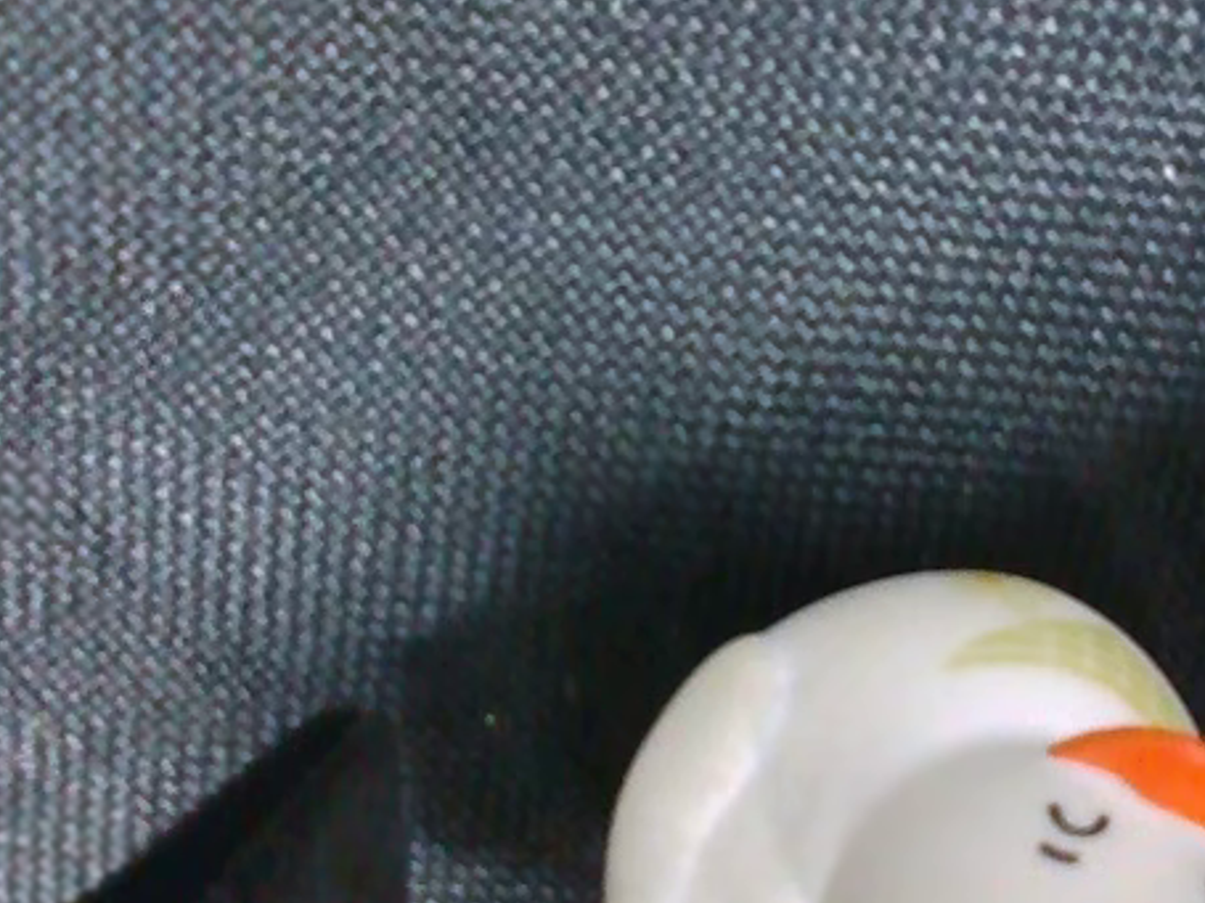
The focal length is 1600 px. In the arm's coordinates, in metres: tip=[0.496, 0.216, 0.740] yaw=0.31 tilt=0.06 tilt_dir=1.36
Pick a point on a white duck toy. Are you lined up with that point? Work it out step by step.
White duck toy: at (904, 838)
Spot straight below the gripper: (872, 814)
Error right in the picture ≈ 0.001 m
Error up in the picture ≈ 0.011 m
Picture right, in the arm's axes = (cos(yaw), sin(yaw)) = (cos(0.31), sin(0.31)) = (0.952, 0.305)
Picture up, in the arm's axes = (-sin(yaw), cos(yaw)) = (-0.305, 0.952)
Move = error right * picture right + error up * picture up = 0.001 * (0.952, 0.305) + 0.011 * (-0.305, 0.952) = (-0.002, 0.011) m
Goal = tip + move = (0.496, 0.216) + (-0.002, 0.011) = (0.494, 0.227) m
Distance to move = sqrt((-0.002)^2 + 0.011^2) = 0.011 m
Lined up (within 0.02 m)? 0.011 < 0.02, so yes
